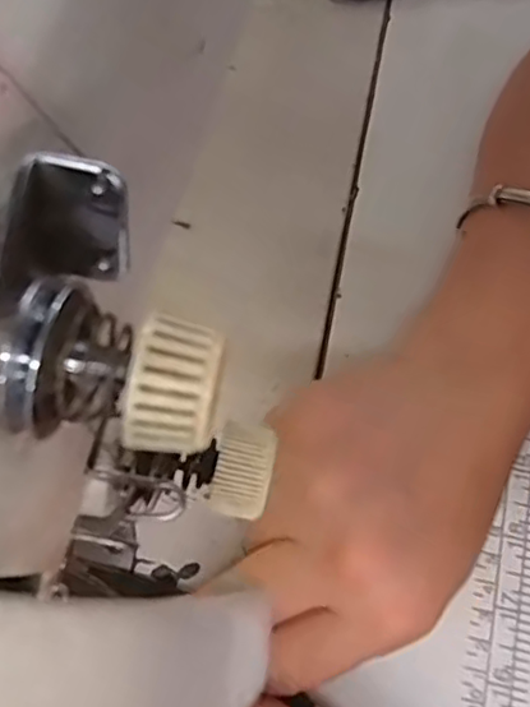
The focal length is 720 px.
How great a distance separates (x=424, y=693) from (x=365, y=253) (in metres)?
0.170

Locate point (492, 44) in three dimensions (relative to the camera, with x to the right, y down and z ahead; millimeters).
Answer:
(109, -149, 332)

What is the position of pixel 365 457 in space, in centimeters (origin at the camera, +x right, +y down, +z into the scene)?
(3.0, 3.0, 22.0)

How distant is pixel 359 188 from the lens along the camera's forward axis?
31.6cm

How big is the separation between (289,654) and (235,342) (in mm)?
117

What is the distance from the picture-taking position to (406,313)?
0.305 metres

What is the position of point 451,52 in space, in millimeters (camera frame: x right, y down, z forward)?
(90, -144, 333)

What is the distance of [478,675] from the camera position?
0.891 ft

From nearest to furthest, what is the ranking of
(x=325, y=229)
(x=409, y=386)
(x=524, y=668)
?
(x=409, y=386), (x=524, y=668), (x=325, y=229)

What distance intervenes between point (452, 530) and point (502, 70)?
8.76 inches

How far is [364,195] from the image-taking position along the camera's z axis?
31.6 cm

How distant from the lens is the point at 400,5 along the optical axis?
33.6 centimetres

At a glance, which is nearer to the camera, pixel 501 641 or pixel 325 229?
pixel 501 641

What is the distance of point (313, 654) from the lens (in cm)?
22.1

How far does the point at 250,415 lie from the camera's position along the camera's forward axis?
0.289 meters

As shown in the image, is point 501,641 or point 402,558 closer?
point 402,558

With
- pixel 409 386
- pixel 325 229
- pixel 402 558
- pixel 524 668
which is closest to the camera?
pixel 402 558

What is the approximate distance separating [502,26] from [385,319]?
0.533ft

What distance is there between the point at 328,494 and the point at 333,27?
0.758 ft

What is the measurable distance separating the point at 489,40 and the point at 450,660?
0.271 metres

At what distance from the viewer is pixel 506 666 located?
0.273 meters

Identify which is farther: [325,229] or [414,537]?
[325,229]

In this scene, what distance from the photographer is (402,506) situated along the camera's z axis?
0.710 ft
